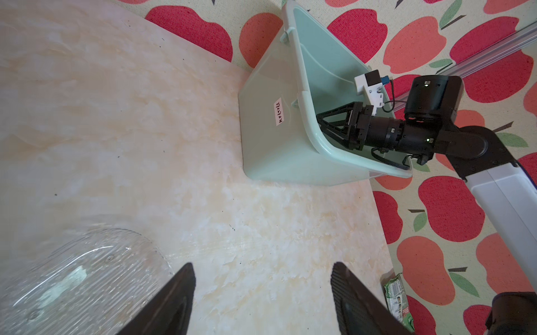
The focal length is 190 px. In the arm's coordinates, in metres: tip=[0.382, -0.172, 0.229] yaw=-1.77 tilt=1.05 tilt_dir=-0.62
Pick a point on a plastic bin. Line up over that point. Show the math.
Plastic bin: at (321, 65)
Where the gripper would land: (168, 266)
Offset right in the picture: about 0.209 m
Offset up in the picture: about 0.368 m
Picture right, in the arm's axes = (cos(yaw), sin(yaw)) = (cos(-1.77), sin(-1.77)) = (-0.198, -0.980)
Picture up, in the arm's axes = (-sin(yaw), cos(yaw)) = (0.980, -0.198)
Move = offset right * picture right + offset up * picture up = 0.209 * (-0.198, -0.980) + 0.368 * (0.980, -0.198) = (0.319, -0.278) m
Goal = tip + move = (0.382, -0.172) + (0.319, -0.278) = (0.701, -0.450) m
Distance to move = sqrt(0.319^2 + (-0.278)^2) = 0.423 m
Lined up before the move (within 0.02 m)? 0.423 >= 0.02, so no
